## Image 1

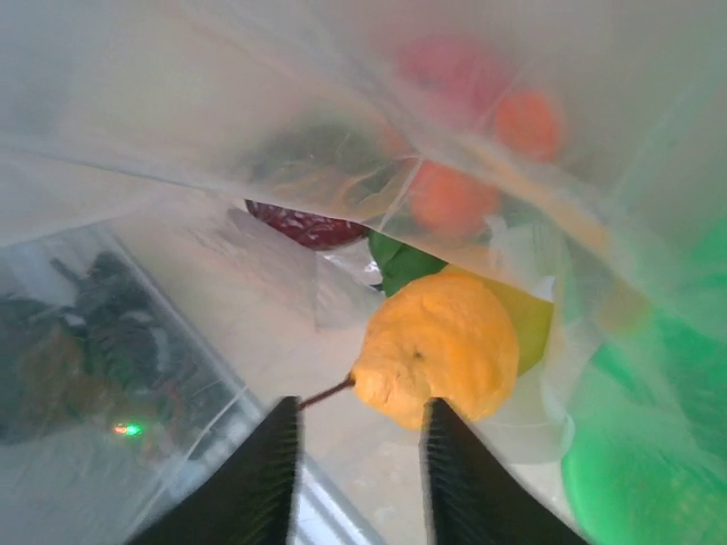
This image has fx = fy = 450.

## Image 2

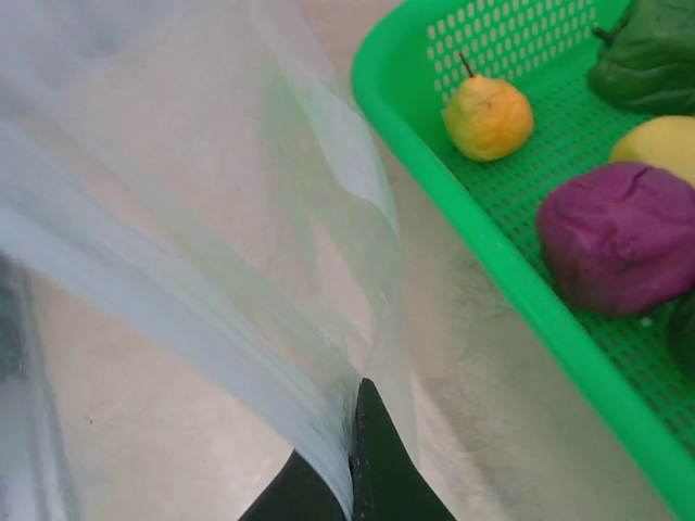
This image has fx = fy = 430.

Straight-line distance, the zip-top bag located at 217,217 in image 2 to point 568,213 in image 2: 26cm.
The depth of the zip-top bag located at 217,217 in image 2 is 35cm.
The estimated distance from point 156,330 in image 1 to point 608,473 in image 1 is 35cm.
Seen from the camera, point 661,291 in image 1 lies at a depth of 22cm.
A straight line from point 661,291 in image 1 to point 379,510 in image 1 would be 22cm long.
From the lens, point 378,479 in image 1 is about 30cm away.
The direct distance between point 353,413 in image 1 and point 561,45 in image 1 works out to 26cm.
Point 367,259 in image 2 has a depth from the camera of 30cm.
